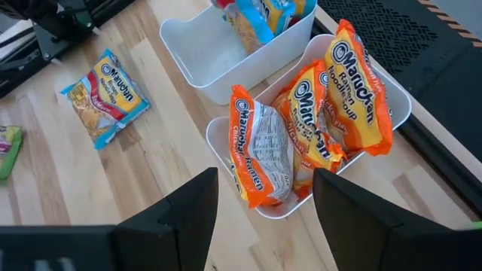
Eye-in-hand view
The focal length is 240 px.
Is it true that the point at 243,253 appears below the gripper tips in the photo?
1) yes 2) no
1
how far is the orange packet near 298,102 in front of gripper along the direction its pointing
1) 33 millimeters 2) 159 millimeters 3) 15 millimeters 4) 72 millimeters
2
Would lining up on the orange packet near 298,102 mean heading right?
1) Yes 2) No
1
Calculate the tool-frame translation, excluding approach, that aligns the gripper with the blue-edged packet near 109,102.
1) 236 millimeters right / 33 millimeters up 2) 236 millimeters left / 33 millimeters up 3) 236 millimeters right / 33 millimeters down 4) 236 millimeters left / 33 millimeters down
4
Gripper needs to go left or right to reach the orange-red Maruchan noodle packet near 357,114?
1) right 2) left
1
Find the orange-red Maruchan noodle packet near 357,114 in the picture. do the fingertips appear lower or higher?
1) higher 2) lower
2
